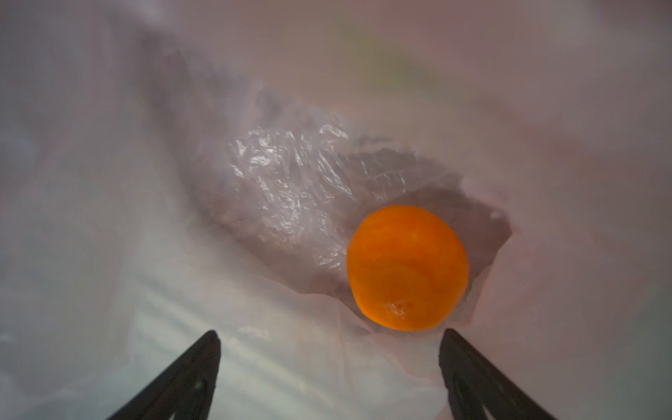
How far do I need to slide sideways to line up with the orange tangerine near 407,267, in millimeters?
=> 38 mm right.
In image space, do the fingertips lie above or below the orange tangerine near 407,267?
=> Below.
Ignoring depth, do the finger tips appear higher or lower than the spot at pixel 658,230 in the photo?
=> Lower.
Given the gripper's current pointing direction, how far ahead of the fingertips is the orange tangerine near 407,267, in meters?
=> 0.033 m.
